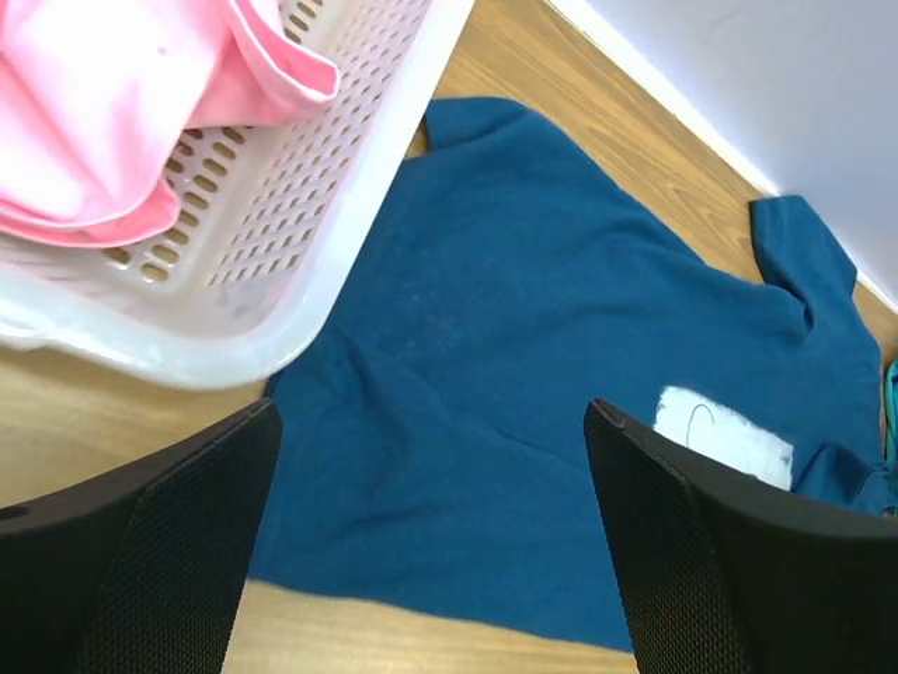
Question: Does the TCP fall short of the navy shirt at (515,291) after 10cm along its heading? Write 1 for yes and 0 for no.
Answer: 1

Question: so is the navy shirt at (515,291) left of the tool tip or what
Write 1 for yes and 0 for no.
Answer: 0

